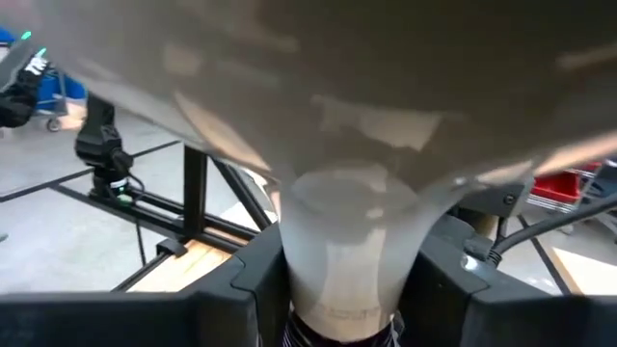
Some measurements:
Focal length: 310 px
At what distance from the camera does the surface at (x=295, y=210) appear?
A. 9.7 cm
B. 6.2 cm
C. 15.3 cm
B.
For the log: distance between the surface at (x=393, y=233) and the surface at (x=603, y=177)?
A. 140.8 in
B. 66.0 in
A.
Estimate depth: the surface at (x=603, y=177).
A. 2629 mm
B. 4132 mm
A.
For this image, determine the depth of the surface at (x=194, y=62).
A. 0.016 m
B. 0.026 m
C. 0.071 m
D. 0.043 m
D.
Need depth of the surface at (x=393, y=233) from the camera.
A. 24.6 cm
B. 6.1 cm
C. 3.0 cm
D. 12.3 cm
B.
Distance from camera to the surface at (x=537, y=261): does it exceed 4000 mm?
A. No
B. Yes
A.
